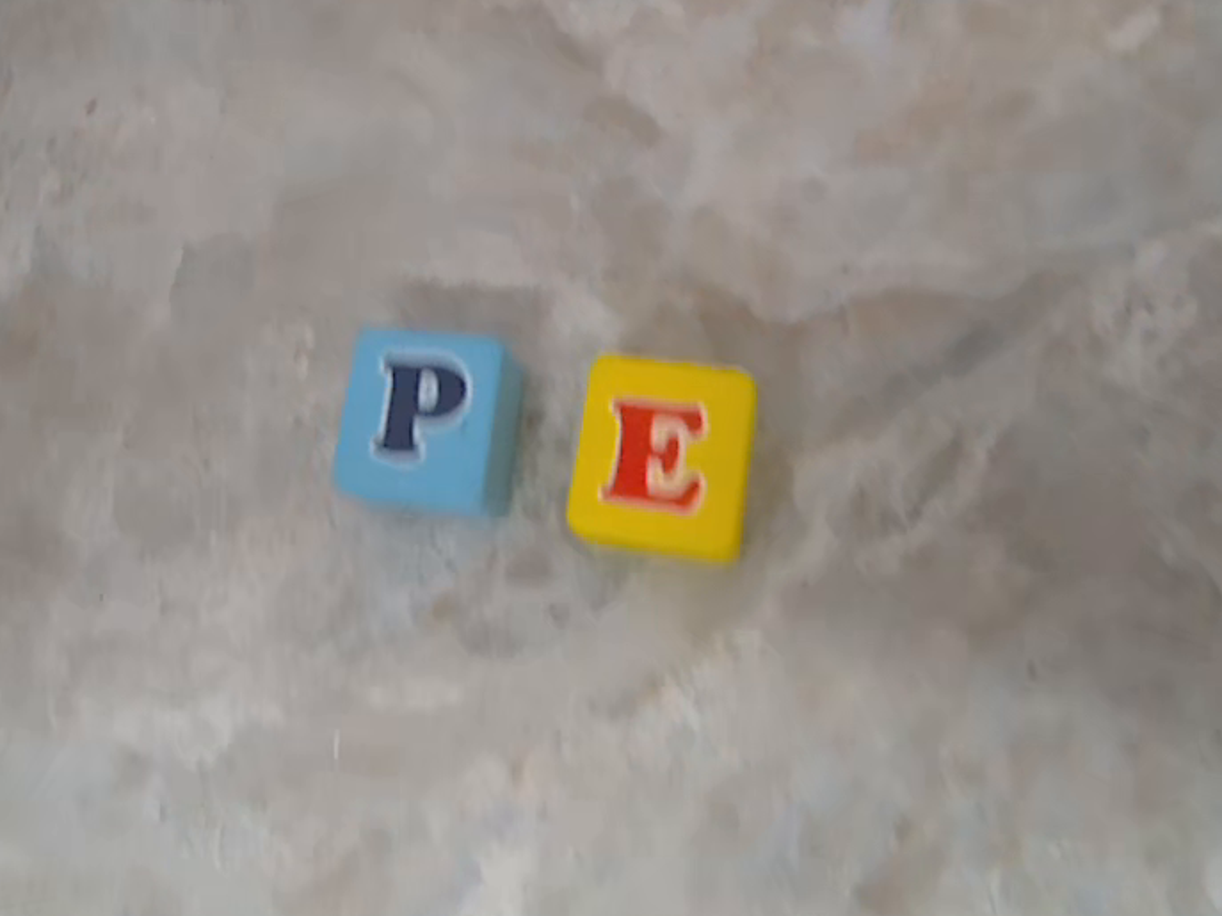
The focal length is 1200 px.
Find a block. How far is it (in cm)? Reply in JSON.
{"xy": [667, 415], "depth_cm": 20.9}
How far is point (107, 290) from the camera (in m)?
0.259
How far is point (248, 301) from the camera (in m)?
0.252
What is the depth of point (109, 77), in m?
0.271
